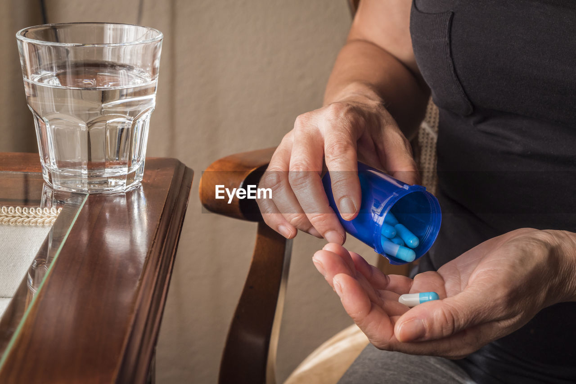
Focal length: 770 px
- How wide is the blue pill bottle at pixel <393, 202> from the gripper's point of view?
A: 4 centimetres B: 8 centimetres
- A
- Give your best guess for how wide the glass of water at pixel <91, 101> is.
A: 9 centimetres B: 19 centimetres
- A
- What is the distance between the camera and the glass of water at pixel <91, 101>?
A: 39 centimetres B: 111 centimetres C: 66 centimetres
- A
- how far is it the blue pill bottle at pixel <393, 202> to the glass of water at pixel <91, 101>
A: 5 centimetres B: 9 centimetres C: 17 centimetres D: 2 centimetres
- C
